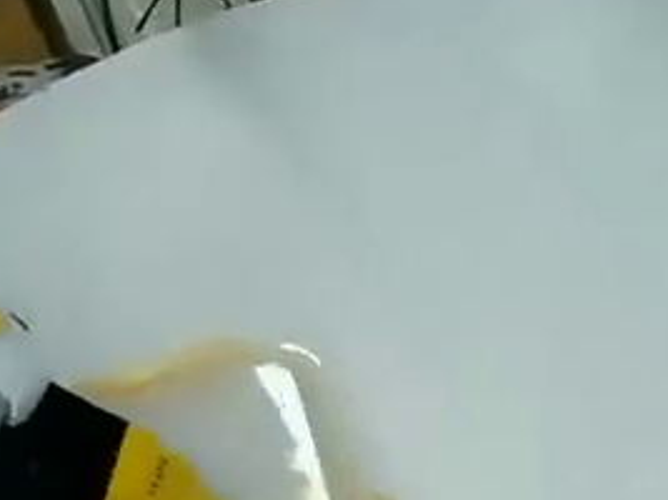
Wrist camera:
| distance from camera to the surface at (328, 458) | 19.9 centimetres |
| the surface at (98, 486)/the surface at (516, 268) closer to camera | the surface at (98, 486) |
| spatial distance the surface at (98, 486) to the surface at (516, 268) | 21.9 centimetres |
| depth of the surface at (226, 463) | 20.1 centimetres |
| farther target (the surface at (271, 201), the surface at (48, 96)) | the surface at (48, 96) |
